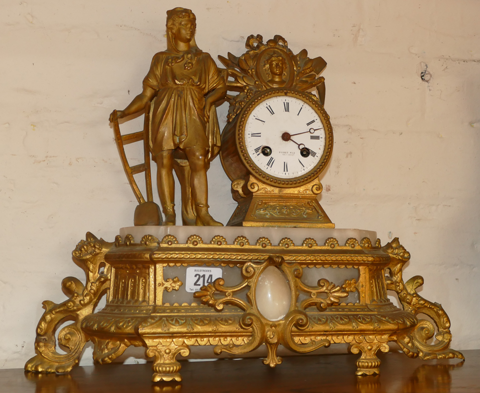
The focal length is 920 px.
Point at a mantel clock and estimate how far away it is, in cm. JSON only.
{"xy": [236, 256], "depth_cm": 90.8}
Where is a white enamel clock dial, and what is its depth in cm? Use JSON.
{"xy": [284, 137], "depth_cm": 99.1}
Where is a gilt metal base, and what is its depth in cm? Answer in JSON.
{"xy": [233, 306], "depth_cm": 90.7}
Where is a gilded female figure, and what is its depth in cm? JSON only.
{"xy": [183, 113], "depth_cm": 97.9}
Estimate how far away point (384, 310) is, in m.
0.941
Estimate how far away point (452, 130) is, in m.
1.159
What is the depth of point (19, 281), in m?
0.986
